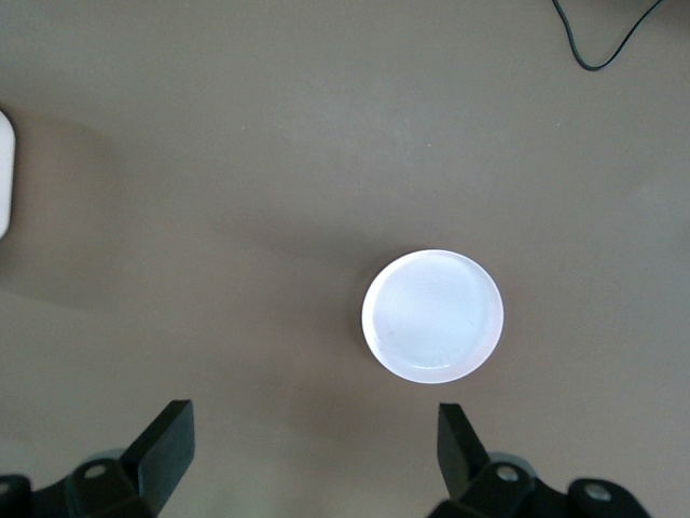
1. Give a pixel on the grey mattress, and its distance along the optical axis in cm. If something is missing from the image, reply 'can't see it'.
can't see it
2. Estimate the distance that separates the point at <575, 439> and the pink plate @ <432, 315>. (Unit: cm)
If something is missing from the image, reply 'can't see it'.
about 27.7cm
